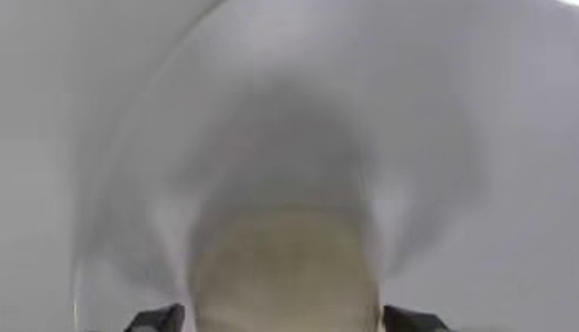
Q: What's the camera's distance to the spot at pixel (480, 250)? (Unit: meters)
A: 0.252m
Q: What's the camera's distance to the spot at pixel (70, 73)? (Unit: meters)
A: 0.240m
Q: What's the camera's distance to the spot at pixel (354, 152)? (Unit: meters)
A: 0.244m
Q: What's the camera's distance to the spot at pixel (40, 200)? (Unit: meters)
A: 0.235m
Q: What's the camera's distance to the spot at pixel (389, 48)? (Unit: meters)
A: 0.240m
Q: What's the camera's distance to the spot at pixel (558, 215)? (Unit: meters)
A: 0.256m
